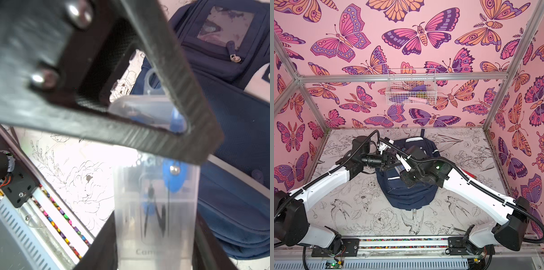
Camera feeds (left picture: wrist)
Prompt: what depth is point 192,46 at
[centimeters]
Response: Approximately 26.1 centimeters.

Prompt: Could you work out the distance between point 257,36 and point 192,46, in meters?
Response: The distance is about 0.108 meters.

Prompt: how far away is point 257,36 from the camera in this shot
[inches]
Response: I'd estimate 9.0 inches.

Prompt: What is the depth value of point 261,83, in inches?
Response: 7.9 inches from the camera.

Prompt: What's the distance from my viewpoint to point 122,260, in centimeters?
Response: Somewhere near 7.7 centimeters.

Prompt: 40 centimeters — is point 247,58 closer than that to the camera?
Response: yes

